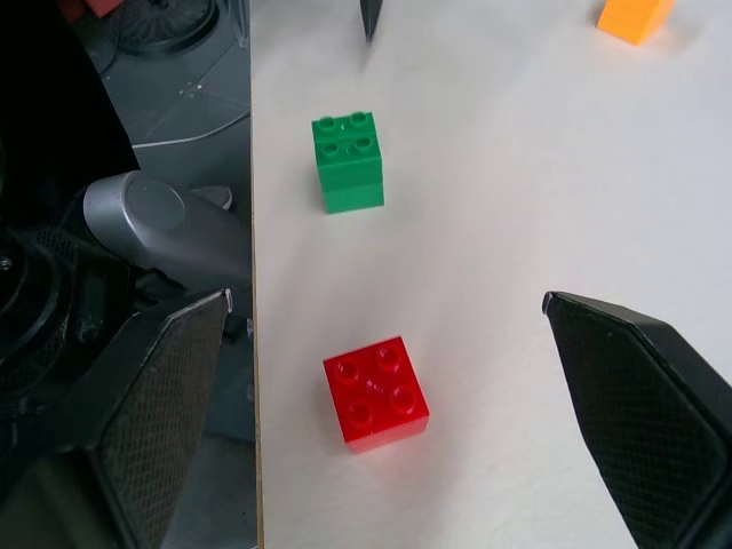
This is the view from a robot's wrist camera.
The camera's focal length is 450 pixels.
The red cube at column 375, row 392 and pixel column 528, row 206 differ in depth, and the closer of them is the red cube at column 375, row 392.
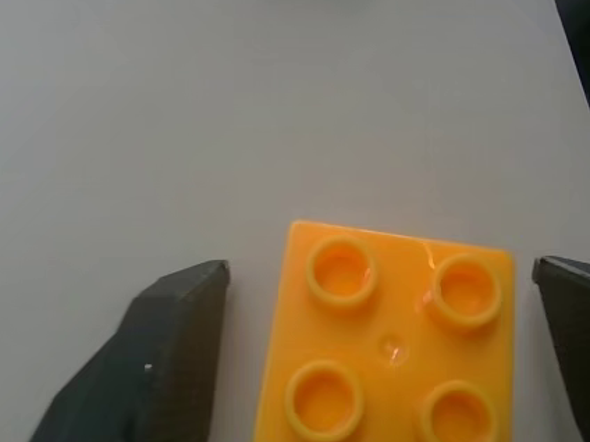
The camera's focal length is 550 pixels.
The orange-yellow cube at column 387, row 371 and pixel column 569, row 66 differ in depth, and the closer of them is the orange-yellow cube at column 387, row 371.
